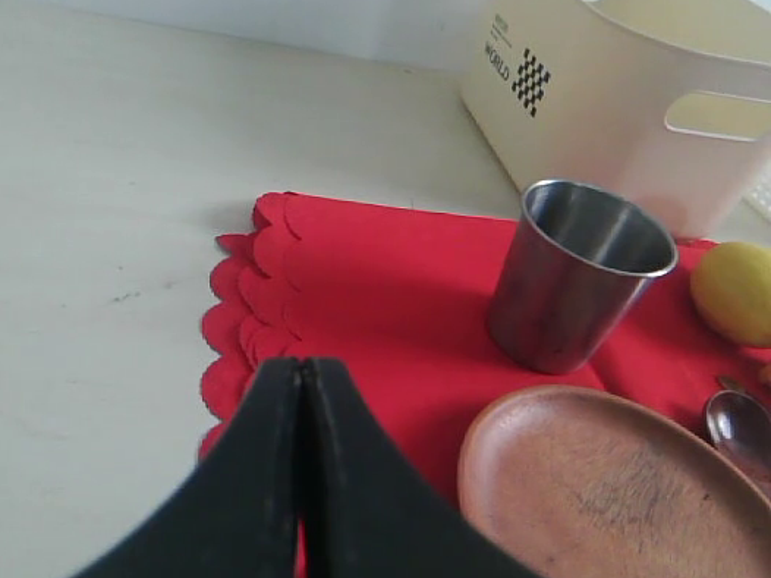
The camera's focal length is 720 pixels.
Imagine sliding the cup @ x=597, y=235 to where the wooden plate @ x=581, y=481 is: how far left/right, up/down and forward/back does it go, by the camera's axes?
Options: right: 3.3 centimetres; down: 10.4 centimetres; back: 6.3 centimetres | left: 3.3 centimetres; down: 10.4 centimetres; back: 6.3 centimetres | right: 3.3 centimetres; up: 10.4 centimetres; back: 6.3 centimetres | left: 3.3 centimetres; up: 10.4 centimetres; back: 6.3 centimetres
left: 3.3 centimetres; down: 10.4 centimetres; back: 6.3 centimetres
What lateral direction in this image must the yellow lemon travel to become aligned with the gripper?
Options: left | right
left
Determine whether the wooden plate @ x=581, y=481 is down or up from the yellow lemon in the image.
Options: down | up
down
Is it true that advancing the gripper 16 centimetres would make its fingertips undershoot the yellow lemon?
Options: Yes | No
Yes
